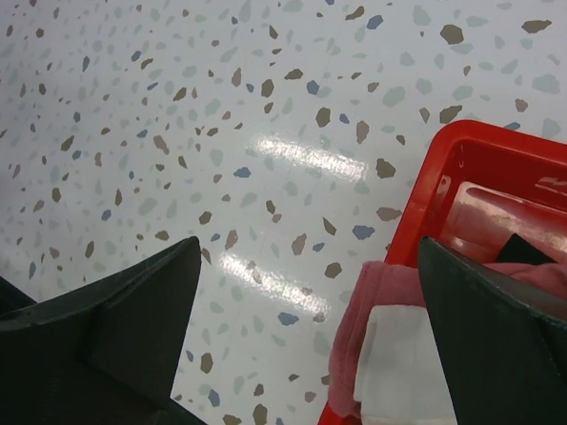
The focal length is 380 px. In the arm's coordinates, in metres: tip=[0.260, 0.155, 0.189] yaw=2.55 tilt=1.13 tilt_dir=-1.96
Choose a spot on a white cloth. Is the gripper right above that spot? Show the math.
White cloth: at (400, 382)
Spot straight below the gripper: (391, 266)
Gap right in the image ≈ 0.023 m
Gap up in the image ≈ -0.061 m
Image right, in the arm's axes = (cos(yaw), sin(yaw)) = (cos(2.55), sin(2.55)) = (-0.830, 0.558)
Image up, in the arm's axes = (-sin(yaw), cos(yaw)) = (-0.558, -0.830)
Move = gap right · image right + gap up · image up = 0.023 · (-0.830, 0.558) + (-0.061) · (-0.558, -0.830) = (0.015, 0.063) m
Goal = tip + move = (0.260, 0.155) + (0.015, 0.063) = (0.275, 0.218) m
Distance to move = √(0.015² + 0.063²) = 0.065 m
Lined up (within 0.02 m)? 0.065 ≥ 0.02, so no
